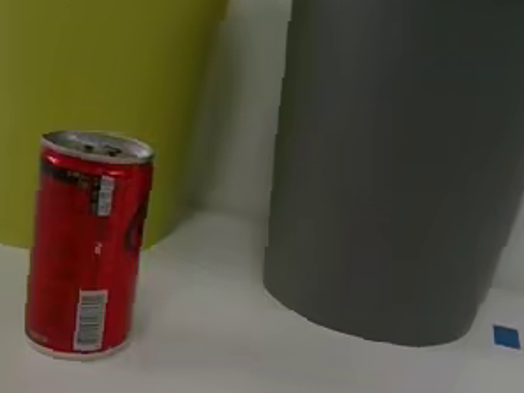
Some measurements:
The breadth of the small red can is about 4.8 cm.
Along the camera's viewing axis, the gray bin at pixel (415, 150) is 39.5 cm out.
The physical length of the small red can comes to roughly 11.1 cm.
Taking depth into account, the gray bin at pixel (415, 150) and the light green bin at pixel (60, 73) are 21.8 cm apart.
